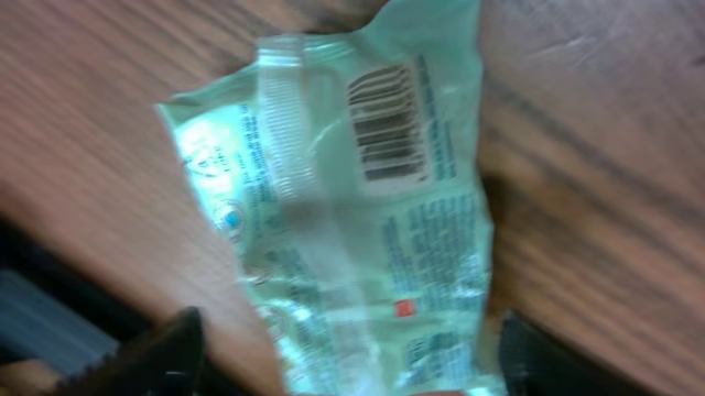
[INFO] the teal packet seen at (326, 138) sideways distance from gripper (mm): left: 5
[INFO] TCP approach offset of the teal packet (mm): 8
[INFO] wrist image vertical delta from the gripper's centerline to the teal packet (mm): up: 49
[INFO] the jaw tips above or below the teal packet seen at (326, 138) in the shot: below
